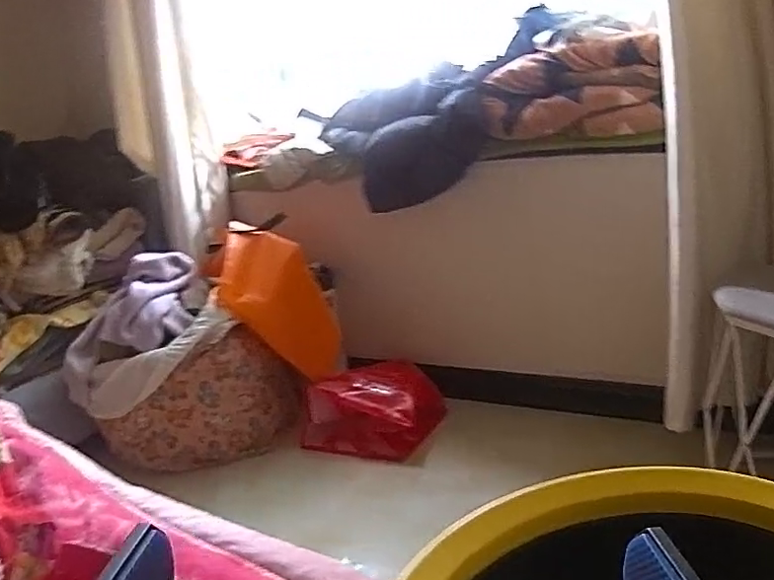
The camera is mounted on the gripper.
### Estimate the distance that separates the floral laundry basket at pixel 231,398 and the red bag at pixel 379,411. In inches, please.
Best guess: 14.9 inches.

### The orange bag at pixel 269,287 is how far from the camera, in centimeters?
Estimated at 150.9 centimeters.

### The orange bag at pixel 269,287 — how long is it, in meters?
I make the orange bag at pixel 269,287 about 0.404 meters.

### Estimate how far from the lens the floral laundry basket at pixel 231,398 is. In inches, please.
It's 58.9 inches away.

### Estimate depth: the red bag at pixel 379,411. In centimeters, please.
That's 148.2 centimeters.

